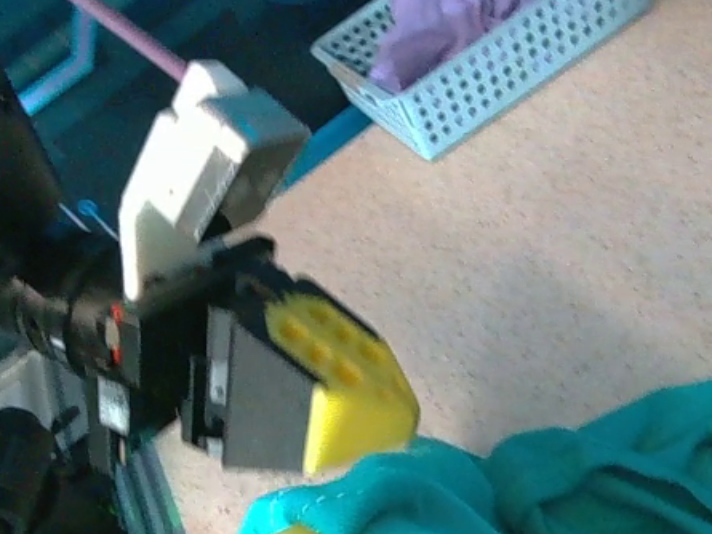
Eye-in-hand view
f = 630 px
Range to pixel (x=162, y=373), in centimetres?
20.2
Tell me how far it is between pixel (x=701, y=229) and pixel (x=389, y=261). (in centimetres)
24.0
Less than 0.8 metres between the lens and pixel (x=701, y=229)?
yes
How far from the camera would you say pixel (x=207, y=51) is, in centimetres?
67.1
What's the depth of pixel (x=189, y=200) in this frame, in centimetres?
19.3
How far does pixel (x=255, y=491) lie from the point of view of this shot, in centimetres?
44.9
